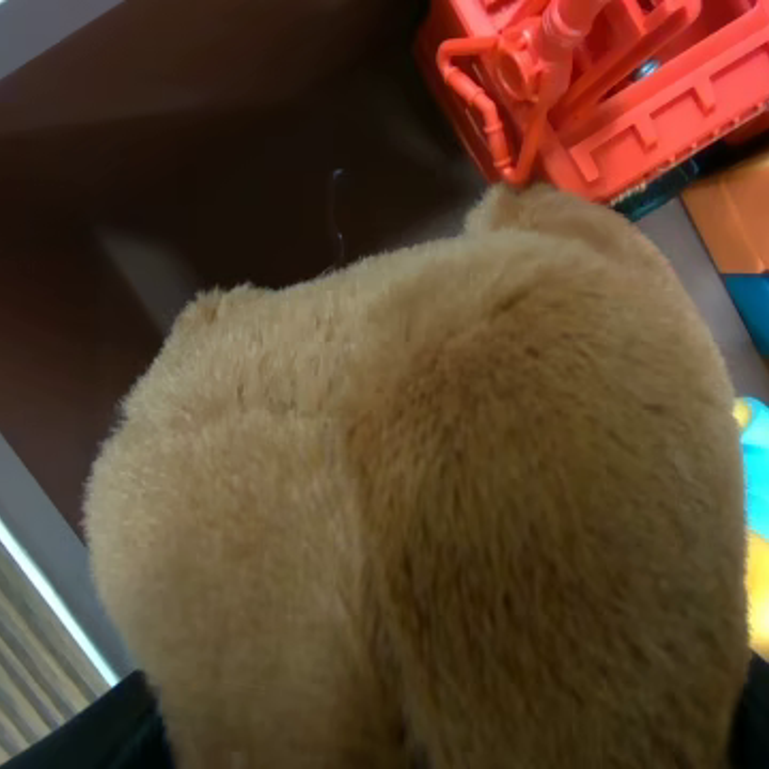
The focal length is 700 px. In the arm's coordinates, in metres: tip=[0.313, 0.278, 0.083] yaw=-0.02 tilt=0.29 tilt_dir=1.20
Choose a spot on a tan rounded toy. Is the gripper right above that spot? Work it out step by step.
Tan rounded toy: at (415, 522)
Where the gripper would land: (429, 460)
Error right in the picture ≈ -0.007 m
Error up in the picture ≈ 0.027 m, after correcting for the viewing angle (in raw pixels, the point is below the landing spot)
Picture right, in the arm's axes = (cos(yaw), sin(yaw)) = (cos(-0.02), sin(-0.02)) = (1.000, -0.020)
Picture up, in the arm's axes = (-sin(yaw), cos(yaw)) = (0.020, 1.000)
Move = error right × picture right + error up × picture up = -0.007 × (1.000, -0.020) + 0.027 × (0.020, 1.000) = (-0.006, 0.027) m
Target = tip + move = (0.313, 0.278) + (-0.006, 0.027) = (0.307, 0.305) m
Distance to move = √((-0.006)² + 0.027²) = 0.028 m
Lined up (within 0.02 m)? 0.028 ≥ 0.02, so no
